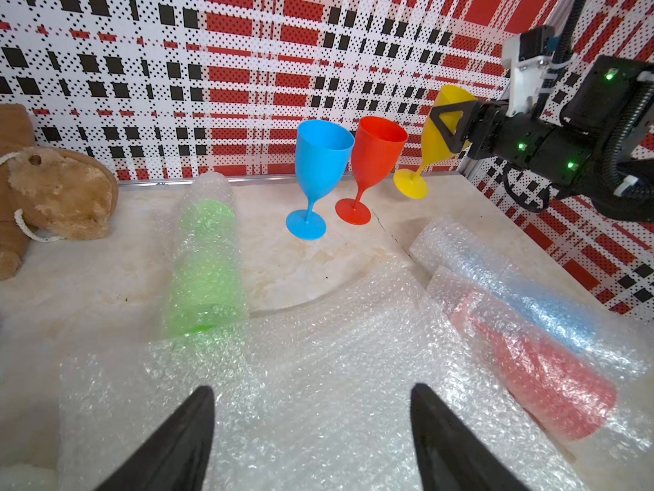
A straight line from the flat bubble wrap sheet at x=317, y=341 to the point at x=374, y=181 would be 0.275 m long.
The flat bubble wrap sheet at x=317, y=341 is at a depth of 0.359 m.
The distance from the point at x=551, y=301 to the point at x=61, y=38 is 0.737 m.
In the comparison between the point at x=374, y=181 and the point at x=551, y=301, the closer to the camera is the point at x=551, y=301.
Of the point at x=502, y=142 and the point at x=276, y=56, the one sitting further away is the point at x=276, y=56.
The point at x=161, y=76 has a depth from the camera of 0.417 m.
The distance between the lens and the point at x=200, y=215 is 0.350 m.
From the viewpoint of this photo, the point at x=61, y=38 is 0.339 m away.
